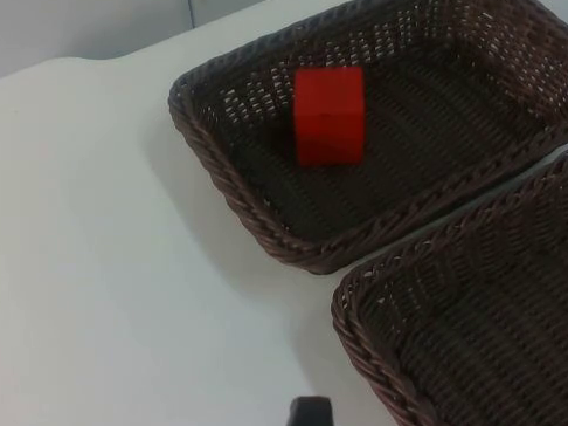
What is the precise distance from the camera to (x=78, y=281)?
506mm

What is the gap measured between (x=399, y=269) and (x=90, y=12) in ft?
1.200

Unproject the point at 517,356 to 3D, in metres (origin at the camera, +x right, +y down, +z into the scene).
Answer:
(0.147, 0.091, 0.451)

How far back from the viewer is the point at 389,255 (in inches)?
17.22

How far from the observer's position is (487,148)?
54.5cm

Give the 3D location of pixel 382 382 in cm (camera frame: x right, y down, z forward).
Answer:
(5.4, 9.3, 39.0)

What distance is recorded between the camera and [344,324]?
0.411 metres

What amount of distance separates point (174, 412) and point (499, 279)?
0.760 ft

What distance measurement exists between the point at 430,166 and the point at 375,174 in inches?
1.64

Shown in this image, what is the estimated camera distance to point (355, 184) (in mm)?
527

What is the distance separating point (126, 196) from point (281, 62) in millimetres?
154

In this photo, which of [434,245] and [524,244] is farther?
[524,244]

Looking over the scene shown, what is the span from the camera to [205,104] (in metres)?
0.526

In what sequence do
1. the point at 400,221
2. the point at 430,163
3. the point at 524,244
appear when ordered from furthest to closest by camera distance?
the point at 430,163 > the point at 524,244 > the point at 400,221

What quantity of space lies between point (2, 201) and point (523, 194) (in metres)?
0.376

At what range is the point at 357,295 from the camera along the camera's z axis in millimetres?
422

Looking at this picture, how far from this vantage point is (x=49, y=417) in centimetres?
44.8

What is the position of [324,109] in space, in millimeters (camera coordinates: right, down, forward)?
(28, -71, 499)

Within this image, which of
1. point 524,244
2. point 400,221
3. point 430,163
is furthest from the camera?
point 430,163

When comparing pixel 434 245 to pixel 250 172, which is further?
pixel 250 172

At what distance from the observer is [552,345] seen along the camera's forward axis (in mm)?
455

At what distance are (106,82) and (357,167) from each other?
23.4 centimetres
